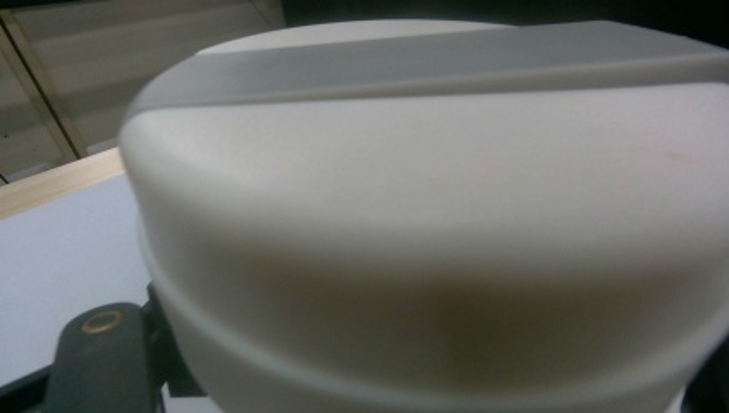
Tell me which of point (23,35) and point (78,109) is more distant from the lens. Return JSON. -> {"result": "point (78,109)"}
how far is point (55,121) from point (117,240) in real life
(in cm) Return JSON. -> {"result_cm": 124.9}
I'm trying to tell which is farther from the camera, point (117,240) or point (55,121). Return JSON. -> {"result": "point (55,121)"}
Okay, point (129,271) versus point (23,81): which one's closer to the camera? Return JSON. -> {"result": "point (129,271)"}
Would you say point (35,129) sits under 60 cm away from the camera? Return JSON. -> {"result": false}
